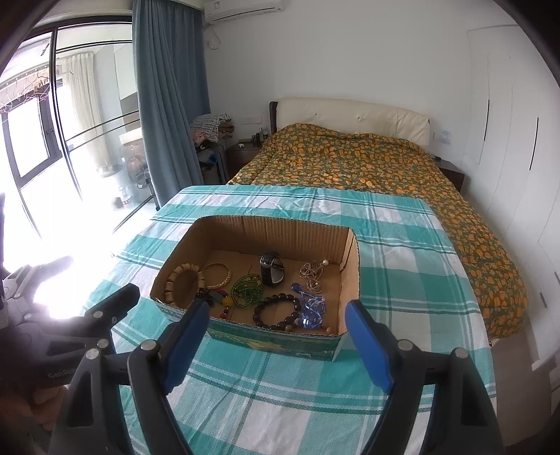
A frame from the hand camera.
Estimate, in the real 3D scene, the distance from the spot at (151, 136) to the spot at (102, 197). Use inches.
That's roughly 61.2 in.

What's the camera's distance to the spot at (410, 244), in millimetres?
Approximately 431 mm.

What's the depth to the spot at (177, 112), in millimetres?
Roughly 1475 mm from the viewpoint.

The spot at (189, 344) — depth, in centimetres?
It's roughly 8.8 cm from the lens.

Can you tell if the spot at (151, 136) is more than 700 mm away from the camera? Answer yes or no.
yes

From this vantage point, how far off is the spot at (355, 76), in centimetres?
Somewhere near 162.4 cm.

